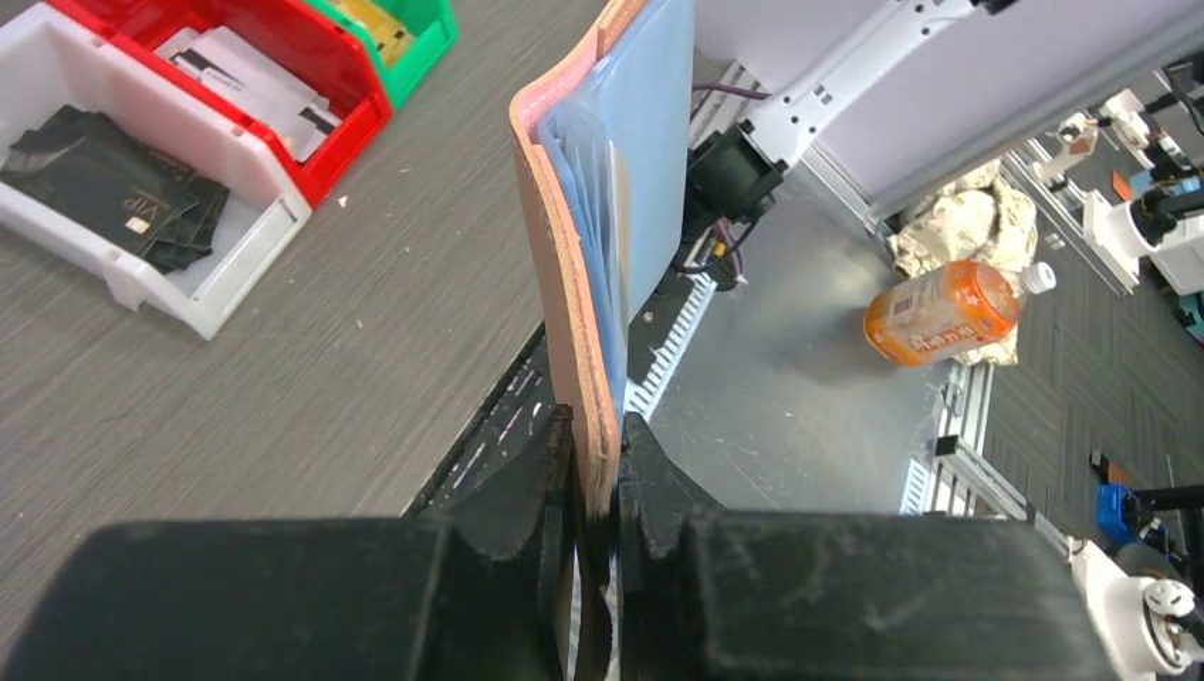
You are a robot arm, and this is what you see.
Any idea how wide the orange bottle is? Reply in plain English.
The width of the orange bottle is 4.0 inches.
Compare the white bin seen at (64,67) with the green bin seen at (399,77): which one is closer to the camera? Reply in plain English.
Comparing the white bin seen at (64,67) and the green bin seen at (399,77), the smaller distance from the camera belongs to the white bin.
If you stretched a string from the white bin seen at (64,67) straight to the orange bottle seen at (946,312), how long would it be? Reply in plain English.
In the real scene, the white bin seen at (64,67) and the orange bottle seen at (946,312) are separated by 31.5 inches, point to point.
The orange bottle is how far from the camera? Reply in plain English.
The orange bottle is at a depth of 27.0 inches.
